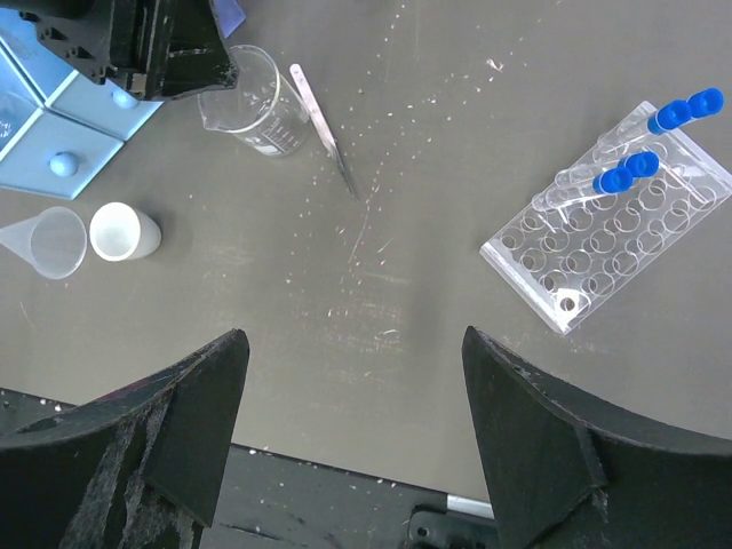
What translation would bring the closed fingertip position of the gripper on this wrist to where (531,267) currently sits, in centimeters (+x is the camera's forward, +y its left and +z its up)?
(13.3, -10.8, 2.7)

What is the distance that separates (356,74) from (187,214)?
17.7cm

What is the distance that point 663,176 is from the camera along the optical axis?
0.28 metres

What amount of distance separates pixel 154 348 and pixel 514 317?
288 millimetres

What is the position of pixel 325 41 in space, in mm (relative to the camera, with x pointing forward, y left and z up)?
(351, 32, 187)

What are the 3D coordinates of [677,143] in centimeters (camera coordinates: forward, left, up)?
(27.7, -19.5, 8.4)

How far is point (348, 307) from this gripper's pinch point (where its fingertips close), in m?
0.19

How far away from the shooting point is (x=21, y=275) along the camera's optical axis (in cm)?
40.4

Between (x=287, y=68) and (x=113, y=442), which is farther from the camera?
(x=287, y=68)

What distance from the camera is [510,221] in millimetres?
317

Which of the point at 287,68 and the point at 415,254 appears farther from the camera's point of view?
the point at 287,68

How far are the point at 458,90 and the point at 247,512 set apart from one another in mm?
360

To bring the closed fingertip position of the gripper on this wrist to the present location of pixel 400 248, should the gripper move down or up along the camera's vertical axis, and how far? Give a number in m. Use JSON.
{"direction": "up", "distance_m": 0.042}

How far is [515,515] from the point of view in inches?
3.94

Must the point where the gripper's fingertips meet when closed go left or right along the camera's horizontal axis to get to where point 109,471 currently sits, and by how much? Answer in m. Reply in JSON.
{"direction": "left", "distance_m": 0.035}

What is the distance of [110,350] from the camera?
38.2 cm

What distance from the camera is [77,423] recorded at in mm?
74

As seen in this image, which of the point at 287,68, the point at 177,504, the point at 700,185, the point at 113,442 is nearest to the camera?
the point at 113,442

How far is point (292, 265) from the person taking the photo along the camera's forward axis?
0.35m

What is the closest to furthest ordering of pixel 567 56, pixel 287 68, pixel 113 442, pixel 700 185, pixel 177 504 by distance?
1. pixel 113 442
2. pixel 177 504
3. pixel 700 185
4. pixel 567 56
5. pixel 287 68

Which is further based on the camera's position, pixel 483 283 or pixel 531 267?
pixel 483 283

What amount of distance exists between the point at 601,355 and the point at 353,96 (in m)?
0.26

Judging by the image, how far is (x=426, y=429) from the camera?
32.4 centimetres

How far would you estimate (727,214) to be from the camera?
0.29 m

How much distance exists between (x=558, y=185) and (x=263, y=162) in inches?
8.67

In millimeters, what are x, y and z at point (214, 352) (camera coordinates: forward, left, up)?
(118, 40, -20)

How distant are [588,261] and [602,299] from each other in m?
0.03
